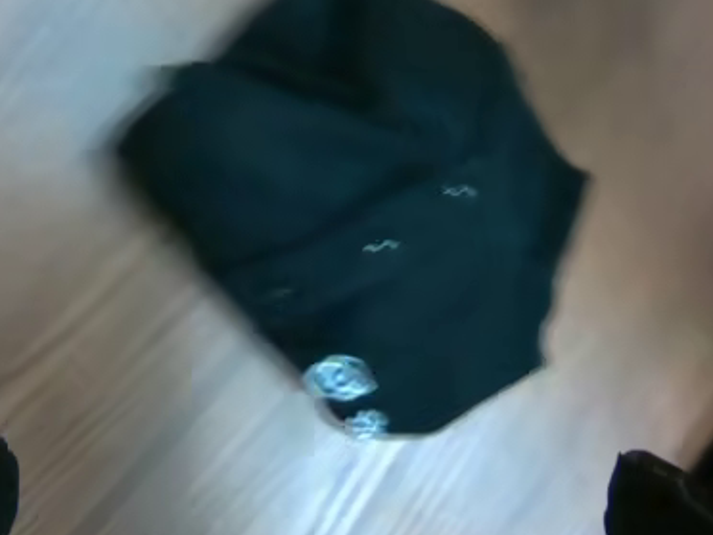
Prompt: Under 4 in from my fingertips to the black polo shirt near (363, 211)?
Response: No

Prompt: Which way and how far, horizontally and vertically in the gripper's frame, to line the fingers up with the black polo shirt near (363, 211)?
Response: Right: 0.7 in, down: 0.9 in

